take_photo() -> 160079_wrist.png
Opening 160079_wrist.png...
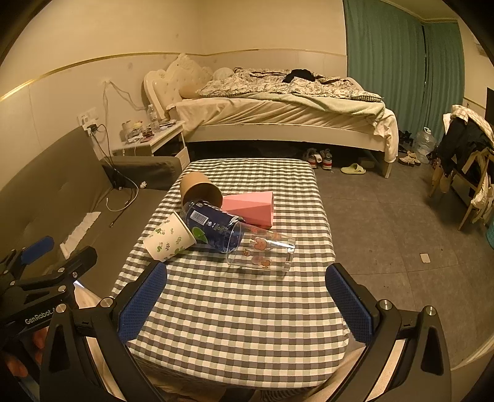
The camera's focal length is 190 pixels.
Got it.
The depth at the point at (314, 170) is 151.2 centimeters.
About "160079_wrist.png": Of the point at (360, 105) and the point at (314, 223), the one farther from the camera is the point at (360, 105).
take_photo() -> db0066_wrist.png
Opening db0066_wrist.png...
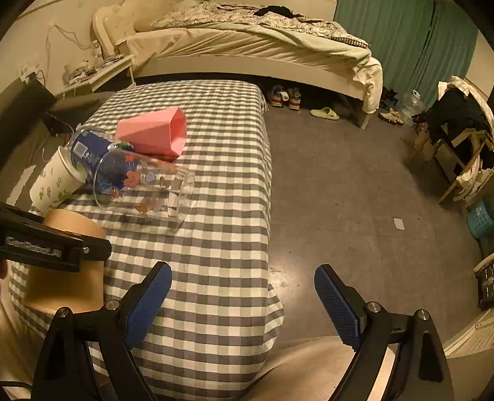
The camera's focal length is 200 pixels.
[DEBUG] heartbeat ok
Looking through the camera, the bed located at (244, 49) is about 100.3 centimeters away.
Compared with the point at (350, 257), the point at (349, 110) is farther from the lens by 69.0 centimeters.
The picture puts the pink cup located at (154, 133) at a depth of 21.8 centimeters.
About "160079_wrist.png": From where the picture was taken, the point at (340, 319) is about 21.7 centimeters away.
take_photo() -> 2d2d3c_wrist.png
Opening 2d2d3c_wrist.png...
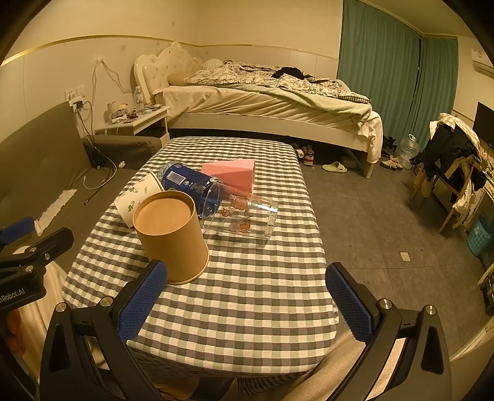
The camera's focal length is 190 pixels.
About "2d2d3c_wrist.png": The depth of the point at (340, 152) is 169.0 centimeters.
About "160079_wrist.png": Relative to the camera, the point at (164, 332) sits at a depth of 21.8 centimeters.
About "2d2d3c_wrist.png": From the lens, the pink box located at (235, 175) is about 32.1 centimeters away.
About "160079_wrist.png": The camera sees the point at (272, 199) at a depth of 35.0 centimeters.
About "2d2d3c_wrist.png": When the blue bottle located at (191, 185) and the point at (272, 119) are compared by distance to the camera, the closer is the blue bottle located at (191, 185).
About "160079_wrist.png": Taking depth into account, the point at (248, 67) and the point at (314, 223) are 274.2 centimeters apart.
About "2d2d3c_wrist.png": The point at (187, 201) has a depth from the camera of 21.1 centimeters.
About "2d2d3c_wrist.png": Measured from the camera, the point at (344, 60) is 190.1 centimeters away.
